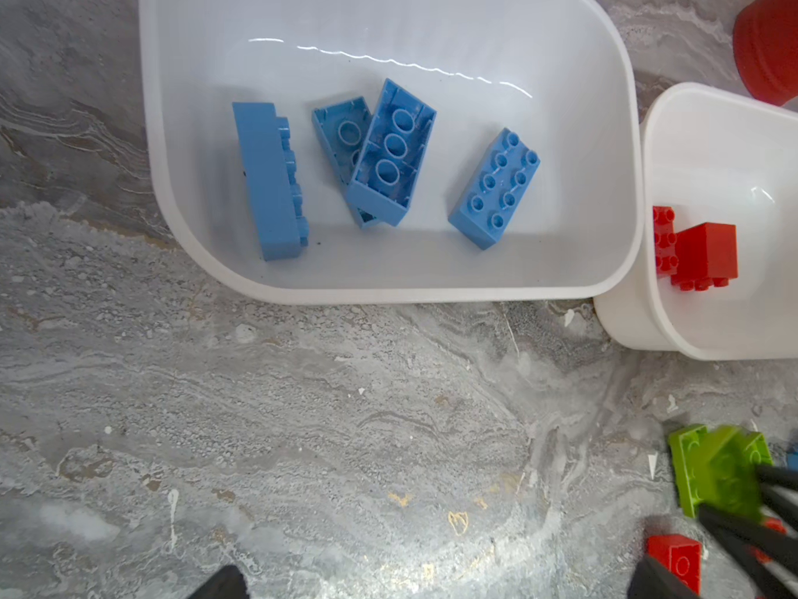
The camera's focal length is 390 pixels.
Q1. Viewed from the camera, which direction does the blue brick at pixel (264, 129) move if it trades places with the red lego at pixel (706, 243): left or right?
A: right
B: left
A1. A

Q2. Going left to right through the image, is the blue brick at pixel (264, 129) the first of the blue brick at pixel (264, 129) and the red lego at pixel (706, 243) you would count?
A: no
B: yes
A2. B

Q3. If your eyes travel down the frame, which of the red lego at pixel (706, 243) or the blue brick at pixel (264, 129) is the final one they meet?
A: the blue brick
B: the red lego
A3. B

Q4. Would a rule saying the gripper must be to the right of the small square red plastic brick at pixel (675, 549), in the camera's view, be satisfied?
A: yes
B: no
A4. B

